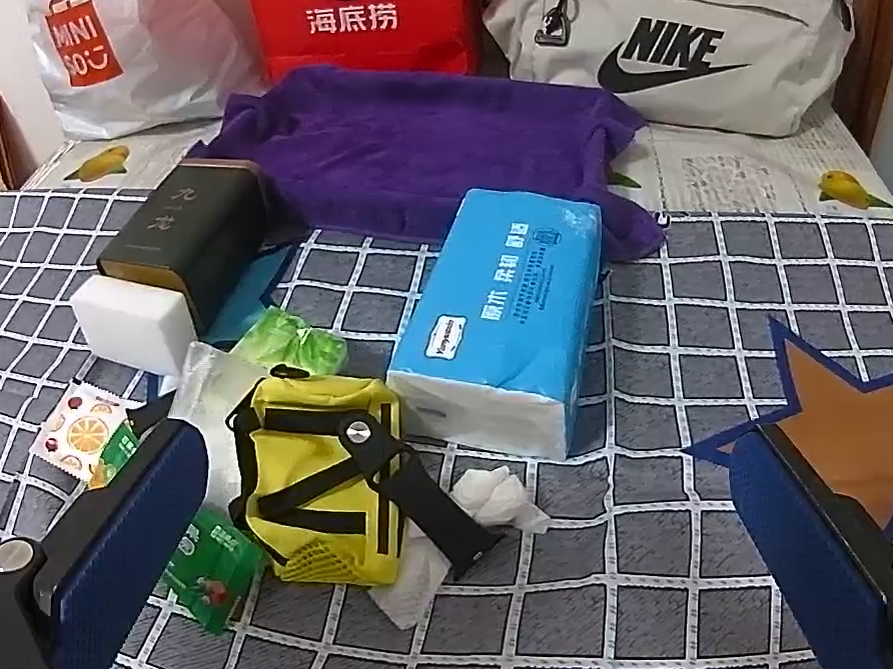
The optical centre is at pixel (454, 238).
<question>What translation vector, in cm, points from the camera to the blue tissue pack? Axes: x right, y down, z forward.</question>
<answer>(0.8, 5.1, 29.1)</answer>
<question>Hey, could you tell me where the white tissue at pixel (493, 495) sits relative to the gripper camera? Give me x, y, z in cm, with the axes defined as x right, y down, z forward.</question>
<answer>(1.1, 11.5, 27.1)</answer>
